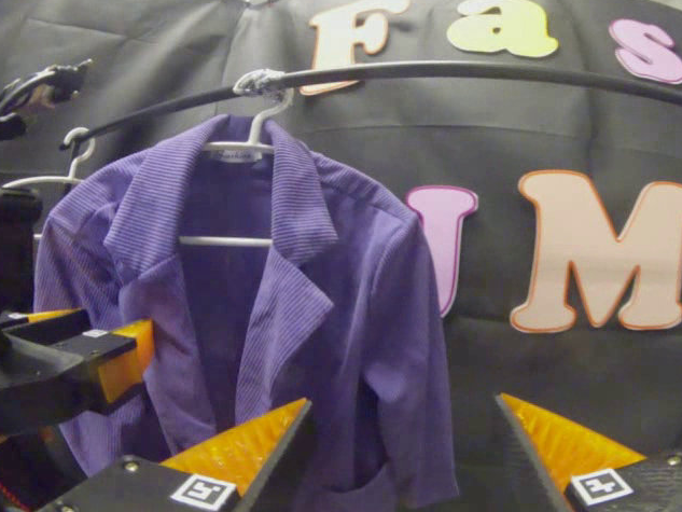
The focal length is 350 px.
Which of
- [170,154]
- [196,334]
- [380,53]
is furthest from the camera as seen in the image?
[380,53]

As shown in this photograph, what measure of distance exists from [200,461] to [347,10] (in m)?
1.04

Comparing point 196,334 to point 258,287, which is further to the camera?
point 258,287

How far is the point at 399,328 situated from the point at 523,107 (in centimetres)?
51.6

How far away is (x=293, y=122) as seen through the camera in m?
0.76

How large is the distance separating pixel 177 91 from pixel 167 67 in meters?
0.09

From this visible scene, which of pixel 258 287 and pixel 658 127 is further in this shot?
pixel 658 127

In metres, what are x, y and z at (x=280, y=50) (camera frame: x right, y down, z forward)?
(-0.202, -0.653, 0.803)

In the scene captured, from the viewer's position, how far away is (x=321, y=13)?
0.75m

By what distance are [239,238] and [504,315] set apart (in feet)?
1.51

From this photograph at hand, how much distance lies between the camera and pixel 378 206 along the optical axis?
353 millimetres

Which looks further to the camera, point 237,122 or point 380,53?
point 380,53

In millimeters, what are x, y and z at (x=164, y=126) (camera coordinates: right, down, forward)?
(-454, -355, 717)

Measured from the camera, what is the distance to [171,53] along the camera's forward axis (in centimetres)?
69.2

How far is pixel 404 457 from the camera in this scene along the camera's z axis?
37.0cm

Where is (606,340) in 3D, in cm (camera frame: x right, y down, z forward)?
(46.0, 17.2, 45.8)

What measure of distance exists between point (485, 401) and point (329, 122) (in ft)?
2.40

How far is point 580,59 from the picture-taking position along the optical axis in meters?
0.47

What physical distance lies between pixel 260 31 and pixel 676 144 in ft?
3.72

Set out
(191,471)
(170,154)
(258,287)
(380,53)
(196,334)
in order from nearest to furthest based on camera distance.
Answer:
(191,471), (170,154), (196,334), (258,287), (380,53)

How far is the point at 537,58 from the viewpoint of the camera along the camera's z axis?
1.671 ft

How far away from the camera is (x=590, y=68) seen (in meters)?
0.46

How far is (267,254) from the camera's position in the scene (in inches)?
11.79
